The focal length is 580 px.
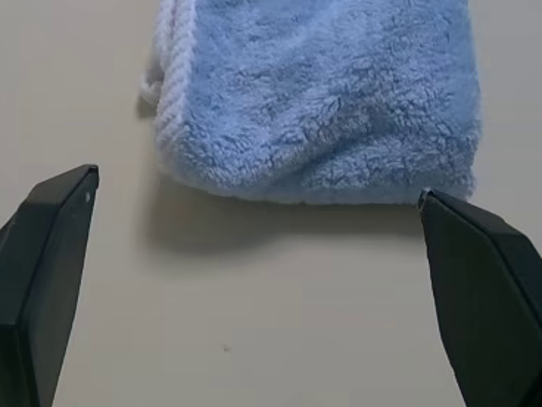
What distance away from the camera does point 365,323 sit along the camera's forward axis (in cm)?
21.4

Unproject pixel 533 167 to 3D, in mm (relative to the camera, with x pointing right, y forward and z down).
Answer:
(100, 232, -14)

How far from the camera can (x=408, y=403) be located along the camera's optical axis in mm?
202

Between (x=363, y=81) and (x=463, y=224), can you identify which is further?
(x=363, y=81)

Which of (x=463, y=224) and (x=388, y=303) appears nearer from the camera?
(x=463, y=224)

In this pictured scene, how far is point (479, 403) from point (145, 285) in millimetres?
154

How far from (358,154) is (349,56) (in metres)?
0.04

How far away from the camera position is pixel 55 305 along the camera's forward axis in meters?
0.09

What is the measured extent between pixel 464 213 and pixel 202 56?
6.70 inches

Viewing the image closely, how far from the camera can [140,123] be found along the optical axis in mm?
258

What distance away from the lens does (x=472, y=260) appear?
0.349 feet

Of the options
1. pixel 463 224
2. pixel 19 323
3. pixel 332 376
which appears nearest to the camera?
pixel 19 323

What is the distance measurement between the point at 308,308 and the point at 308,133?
0.07m

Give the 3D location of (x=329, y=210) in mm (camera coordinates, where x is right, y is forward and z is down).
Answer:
(23, 236, 2)

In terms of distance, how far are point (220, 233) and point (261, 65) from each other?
0.07 meters

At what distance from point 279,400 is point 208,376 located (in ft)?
0.09

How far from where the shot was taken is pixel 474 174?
233 millimetres

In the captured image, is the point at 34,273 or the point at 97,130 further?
the point at 97,130

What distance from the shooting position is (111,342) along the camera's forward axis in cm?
22.1

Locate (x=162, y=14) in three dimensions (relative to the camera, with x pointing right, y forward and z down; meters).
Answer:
(-0.054, 0.278, -0.094)

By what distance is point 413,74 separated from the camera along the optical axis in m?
0.23

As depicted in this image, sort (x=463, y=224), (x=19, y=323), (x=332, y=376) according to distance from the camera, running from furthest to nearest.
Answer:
(x=332, y=376) > (x=463, y=224) > (x=19, y=323)

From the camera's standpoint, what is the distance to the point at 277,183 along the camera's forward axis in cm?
23.1
